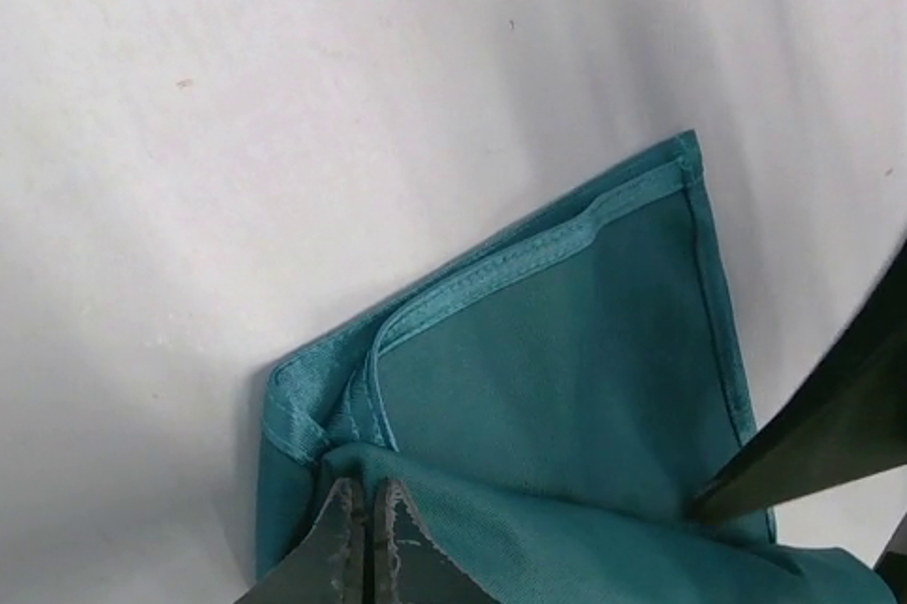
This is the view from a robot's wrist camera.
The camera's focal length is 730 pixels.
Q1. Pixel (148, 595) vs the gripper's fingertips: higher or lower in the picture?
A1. Lower.

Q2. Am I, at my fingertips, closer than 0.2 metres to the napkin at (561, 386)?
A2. Yes.

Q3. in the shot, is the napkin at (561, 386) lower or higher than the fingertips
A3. Higher.

